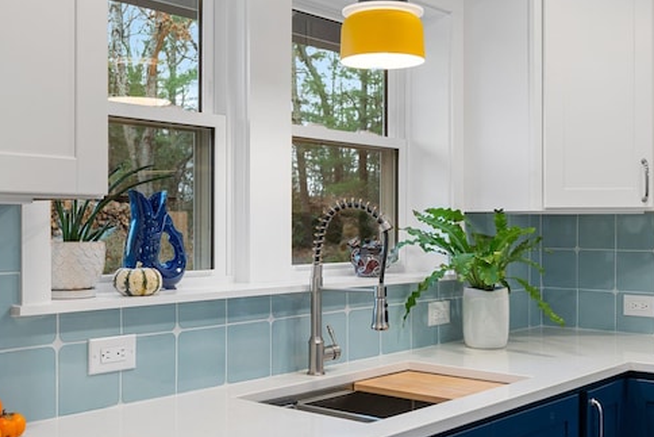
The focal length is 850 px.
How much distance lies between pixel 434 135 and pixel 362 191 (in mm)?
367

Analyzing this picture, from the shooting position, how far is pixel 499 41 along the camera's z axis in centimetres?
314

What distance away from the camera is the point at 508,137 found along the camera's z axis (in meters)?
3.11

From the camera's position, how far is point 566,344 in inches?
122

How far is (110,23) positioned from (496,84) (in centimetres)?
146

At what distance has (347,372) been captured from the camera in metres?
2.52

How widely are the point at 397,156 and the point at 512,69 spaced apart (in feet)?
1.75

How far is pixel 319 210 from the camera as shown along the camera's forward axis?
2.92 meters

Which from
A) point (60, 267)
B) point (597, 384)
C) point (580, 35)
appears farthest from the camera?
point (580, 35)

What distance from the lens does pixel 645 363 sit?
8.78 feet

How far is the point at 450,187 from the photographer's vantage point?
10.4ft

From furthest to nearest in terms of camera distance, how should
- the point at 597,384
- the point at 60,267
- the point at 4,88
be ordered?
the point at 597,384 → the point at 60,267 → the point at 4,88

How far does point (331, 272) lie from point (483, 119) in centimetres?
84

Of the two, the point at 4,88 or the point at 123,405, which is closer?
the point at 4,88

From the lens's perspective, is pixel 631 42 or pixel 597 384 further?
pixel 631 42

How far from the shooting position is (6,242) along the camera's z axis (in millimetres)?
1907

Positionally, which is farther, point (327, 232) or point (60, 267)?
point (327, 232)

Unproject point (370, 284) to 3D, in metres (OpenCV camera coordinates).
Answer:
(0.13, 0.20, 2.52)

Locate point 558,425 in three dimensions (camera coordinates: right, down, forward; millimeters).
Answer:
(662, 590, 2380)

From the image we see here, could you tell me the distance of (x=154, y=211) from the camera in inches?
89.9

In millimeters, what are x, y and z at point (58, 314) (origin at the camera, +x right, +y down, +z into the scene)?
(-619, 222, 1985)

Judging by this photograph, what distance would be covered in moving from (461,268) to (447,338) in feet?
1.43

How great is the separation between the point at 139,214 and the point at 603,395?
1.49m
